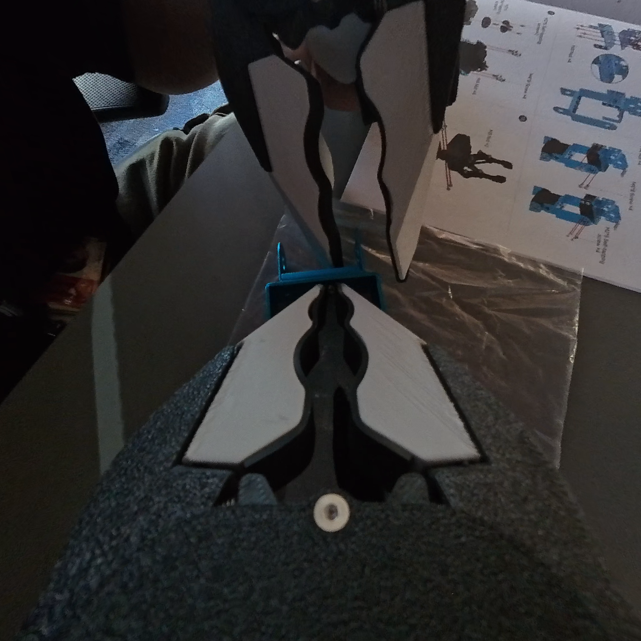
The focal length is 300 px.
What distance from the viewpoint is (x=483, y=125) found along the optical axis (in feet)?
0.645

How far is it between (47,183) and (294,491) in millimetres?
297

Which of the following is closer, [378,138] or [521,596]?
[521,596]

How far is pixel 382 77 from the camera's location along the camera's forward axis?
11.3 centimetres

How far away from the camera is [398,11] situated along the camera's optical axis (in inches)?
4.08

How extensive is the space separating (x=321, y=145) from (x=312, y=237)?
0.173 feet

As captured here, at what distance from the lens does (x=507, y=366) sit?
0.157 meters

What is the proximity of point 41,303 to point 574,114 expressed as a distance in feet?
1.436

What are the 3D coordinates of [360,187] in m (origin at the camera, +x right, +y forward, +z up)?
(0.026, 0.190, 0.085)

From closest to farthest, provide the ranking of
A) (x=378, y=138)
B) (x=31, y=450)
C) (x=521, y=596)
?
(x=521, y=596)
(x=31, y=450)
(x=378, y=138)

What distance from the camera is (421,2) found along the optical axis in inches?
3.98

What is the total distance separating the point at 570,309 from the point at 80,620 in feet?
0.701

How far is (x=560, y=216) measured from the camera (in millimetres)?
177

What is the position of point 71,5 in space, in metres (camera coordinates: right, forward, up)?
(-0.176, 0.224, 0.225)

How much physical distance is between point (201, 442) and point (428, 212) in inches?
6.84

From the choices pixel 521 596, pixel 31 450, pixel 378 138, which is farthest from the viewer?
pixel 378 138

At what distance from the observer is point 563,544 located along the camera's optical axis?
0.049m

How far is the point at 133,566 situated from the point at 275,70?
15.8 centimetres

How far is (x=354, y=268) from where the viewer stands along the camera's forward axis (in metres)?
0.151

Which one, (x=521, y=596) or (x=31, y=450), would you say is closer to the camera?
(x=521, y=596)

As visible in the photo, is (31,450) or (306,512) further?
(31,450)

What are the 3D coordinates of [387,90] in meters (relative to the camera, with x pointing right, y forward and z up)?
(0.026, 0.114, 0.088)

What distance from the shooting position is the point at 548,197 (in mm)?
181
